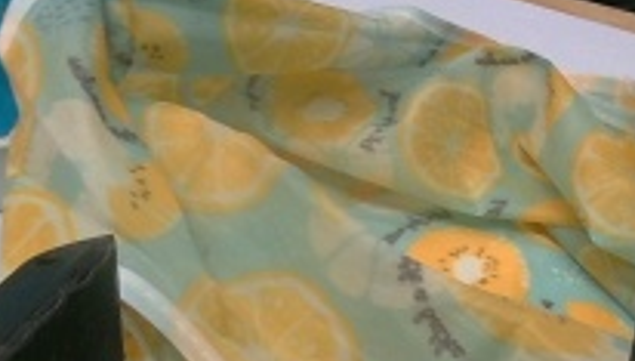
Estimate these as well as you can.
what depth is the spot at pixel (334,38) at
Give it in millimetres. About 259 mm.
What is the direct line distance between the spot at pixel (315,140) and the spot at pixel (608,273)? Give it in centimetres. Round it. Approximately 12 cm.
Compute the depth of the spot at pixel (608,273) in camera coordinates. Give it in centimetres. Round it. The camera is 24 cm from the spot at pixel (608,273).
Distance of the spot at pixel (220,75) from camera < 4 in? no
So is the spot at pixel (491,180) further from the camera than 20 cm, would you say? yes
